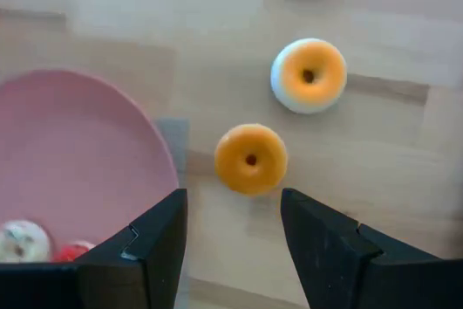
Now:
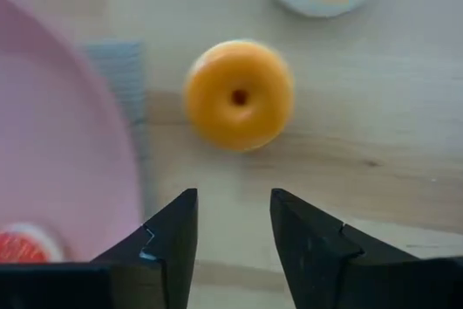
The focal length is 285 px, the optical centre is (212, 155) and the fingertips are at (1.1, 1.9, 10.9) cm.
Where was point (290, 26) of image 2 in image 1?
[287, 118]
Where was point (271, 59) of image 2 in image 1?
[273, 136]
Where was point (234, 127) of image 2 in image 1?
[247, 178]
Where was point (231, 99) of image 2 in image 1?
[245, 161]
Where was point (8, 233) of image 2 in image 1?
[72, 245]
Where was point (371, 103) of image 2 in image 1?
[343, 170]
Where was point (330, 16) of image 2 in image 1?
[313, 112]
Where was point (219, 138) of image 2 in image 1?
[236, 185]
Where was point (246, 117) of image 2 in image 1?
[255, 173]
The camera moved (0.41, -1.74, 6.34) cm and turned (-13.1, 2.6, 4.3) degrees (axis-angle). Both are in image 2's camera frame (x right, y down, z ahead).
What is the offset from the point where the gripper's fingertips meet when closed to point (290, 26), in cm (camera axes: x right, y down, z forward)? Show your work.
Same point in image 1: (287, 118)
Lens distortion: small, but the parallax is too slight for a reliable depth
Depth: about 13.2 cm
Right of the camera = (x - centre x) * depth / focal length = (290 - 212) * 13.2 / 285 = 3.6 cm
Down from the camera = (y - centre y) * depth / focal length = (26 - 155) * 13.2 / 285 = -6.0 cm
Offset = (right, down, depth) - fingertips = (3.6, -6.0, 13.2) - (1.1, 1.9, 10.9) = (2.5, -7.9, 2.3) cm
Between the fingers? no
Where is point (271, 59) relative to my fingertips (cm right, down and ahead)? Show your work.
Same point in image 1: (273, 136)
Lens distortion: small, but the parallax is too slight for a reliable depth
Depth: about 12.1 cm
Right of the camera = (x - centre x) * depth / focal length = (271 - 212) * 12.1 / 285 = 2.5 cm
Down from the camera = (y - centre y) * depth / focal length = (59 - 155) * 12.1 / 285 = -4.1 cm
Offset = (right, down, depth) - fingertips = (2.5, -4.1, 12.1) - (1.1, 1.9, 10.9) = (1.4, -6.0, 1.2) cm
Between the fingers? no
